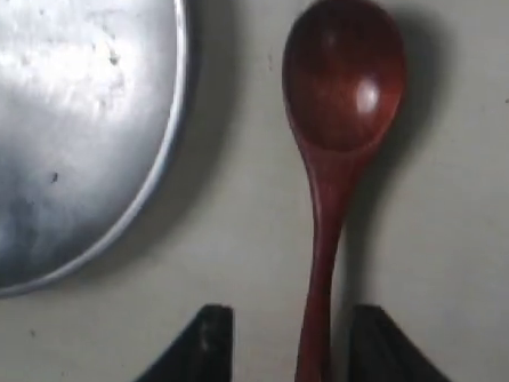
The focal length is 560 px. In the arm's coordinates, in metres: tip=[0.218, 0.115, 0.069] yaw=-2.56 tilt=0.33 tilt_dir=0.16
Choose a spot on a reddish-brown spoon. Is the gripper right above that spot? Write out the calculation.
Reddish-brown spoon: pixel (345, 72)
Where the gripper would land: (358, 239)
Offset right in the image ≈ -0.006 m
Offset up in the image ≈ 0.057 m
Image right, in the arm's axes = (cos(yaw), sin(yaw)) = (cos(-2.56), sin(-2.56)) = (-0.836, -0.549)
Image up, in the arm's axes = (-sin(yaw), cos(yaw)) = (0.549, -0.836)
Move = offset right × image right + offset up × image up = -0.006 × (-0.836, -0.549) + 0.057 × (0.549, -0.836) = (0.036, -0.044) m
Goal = tip + move = (0.218, 0.115) + (0.036, -0.044) = (0.254, 0.071) m
Distance to move = √(0.036² + (-0.044)²) = 0.057 m
Lined up (within 0.02 m)? 0.057 ≥ 0.02, so no
